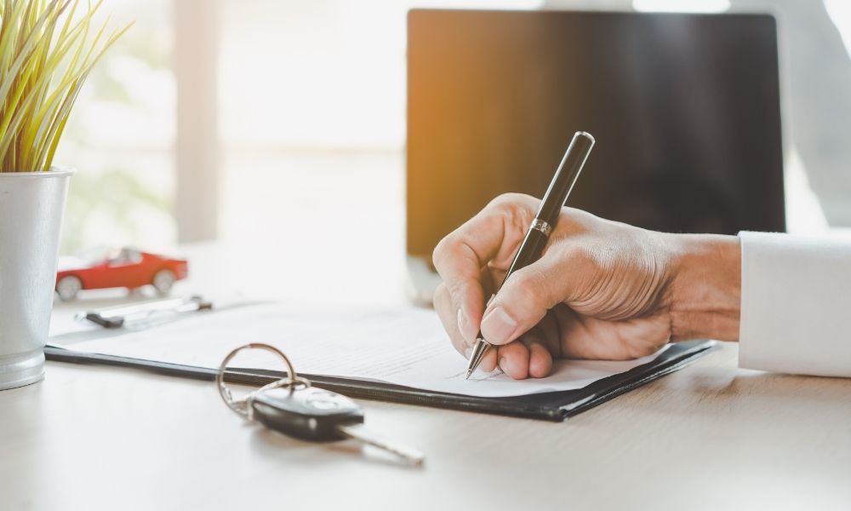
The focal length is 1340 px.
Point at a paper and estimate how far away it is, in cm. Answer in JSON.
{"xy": [344, 351], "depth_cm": 71.4}
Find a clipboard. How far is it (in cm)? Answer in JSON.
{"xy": [422, 397], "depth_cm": 62.2}
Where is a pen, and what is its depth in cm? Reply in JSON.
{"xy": [544, 221], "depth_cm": 70.2}
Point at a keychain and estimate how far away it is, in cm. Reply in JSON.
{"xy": [306, 410], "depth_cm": 57.0}
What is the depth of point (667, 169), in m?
0.963
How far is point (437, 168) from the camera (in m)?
0.990
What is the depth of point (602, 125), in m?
0.968
